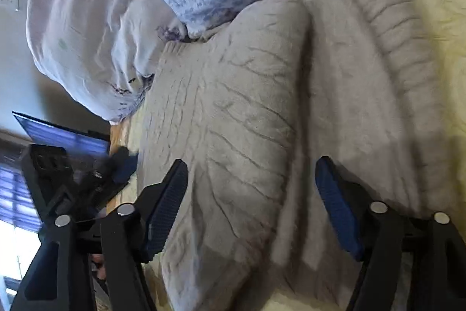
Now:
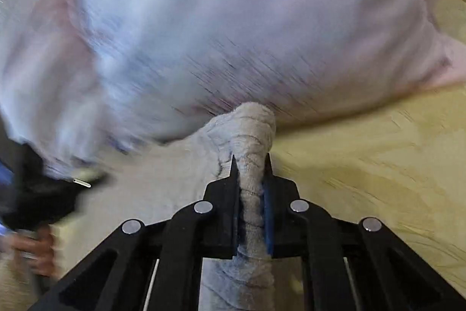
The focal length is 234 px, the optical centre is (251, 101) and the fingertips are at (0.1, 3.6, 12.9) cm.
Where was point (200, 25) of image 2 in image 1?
out of view
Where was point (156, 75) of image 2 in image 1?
out of view
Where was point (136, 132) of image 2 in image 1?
[196, 2]
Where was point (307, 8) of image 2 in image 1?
out of view
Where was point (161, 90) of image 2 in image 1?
out of view
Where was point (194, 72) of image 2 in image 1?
out of view
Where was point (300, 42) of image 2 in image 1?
out of view
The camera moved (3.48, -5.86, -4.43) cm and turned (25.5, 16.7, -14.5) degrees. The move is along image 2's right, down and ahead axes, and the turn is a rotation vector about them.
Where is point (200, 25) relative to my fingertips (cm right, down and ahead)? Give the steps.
In image 1: out of view, so can't triangulate
Estimated depth ≈ 17.7 cm
Right of the camera ≈ -4.1 cm
Down from the camera ≈ -6.1 cm
Offset = (right, down, depth) - fingertips = (-4.1, -6.1, 17.7) - (0.1, 3.6, 12.9) = (-4.2, -9.7, 4.8) cm
Between the fingers? no
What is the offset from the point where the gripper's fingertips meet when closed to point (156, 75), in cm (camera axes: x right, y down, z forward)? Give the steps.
In image 1: out of view, so can't triangulate
Estimated depth ≈ 21.3 cm
Right of the camera ≈ -9.2 cm
Down from the camera ≈ -2.5 cm
Offset = (right, down, depth) - fingertips = (-9.2, -2.5, 21.3) - (0.1, 3.6, 12.9) = (-9.3, -6.1, 8.4) cm
Between the fingers? no
